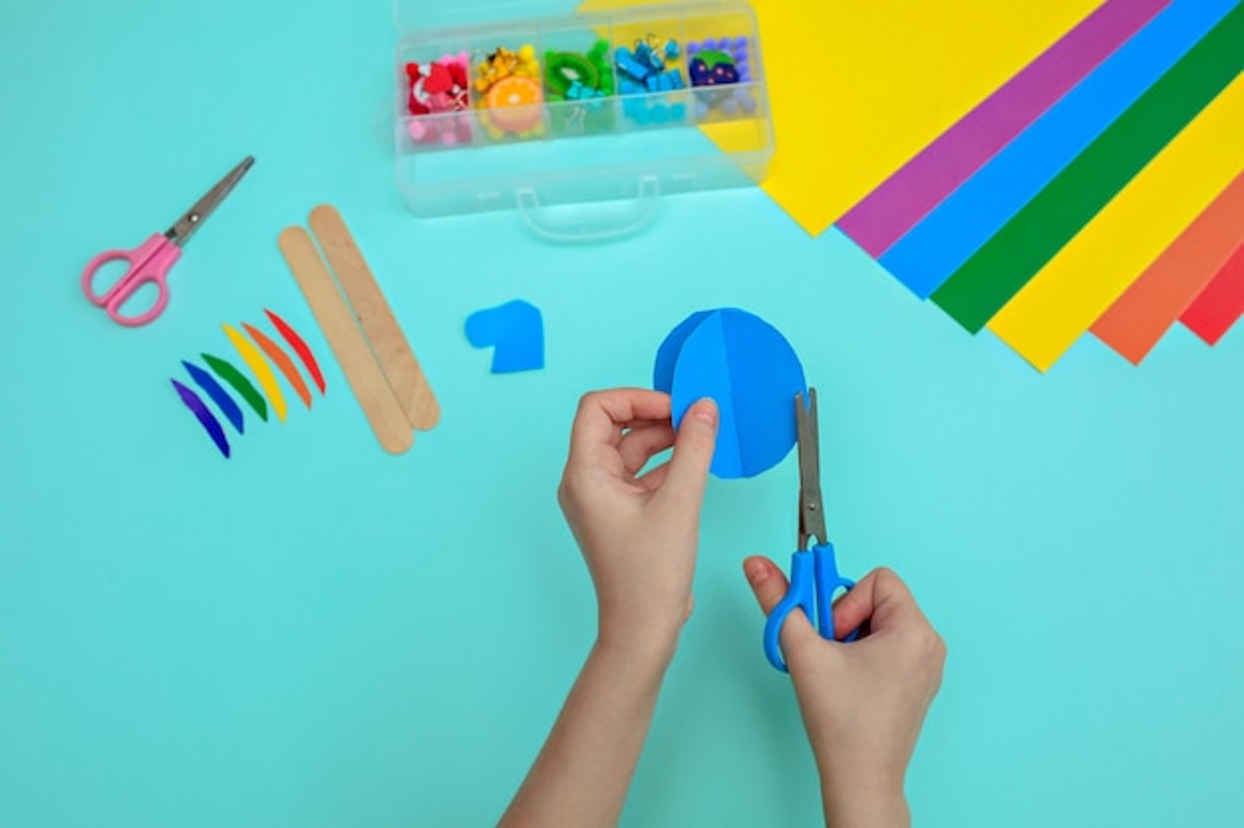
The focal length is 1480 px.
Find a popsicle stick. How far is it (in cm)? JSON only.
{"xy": [376, 318], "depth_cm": 88.0}
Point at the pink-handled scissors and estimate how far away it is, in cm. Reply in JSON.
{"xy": [154, 259], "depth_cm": 89.8}
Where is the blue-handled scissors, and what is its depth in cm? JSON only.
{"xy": [819, 556], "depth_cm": 71.1}
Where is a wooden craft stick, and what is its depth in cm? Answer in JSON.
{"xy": [346, 342], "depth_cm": 87.7}
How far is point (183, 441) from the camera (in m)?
0.867
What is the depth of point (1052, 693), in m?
0.782
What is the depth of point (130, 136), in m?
0.952
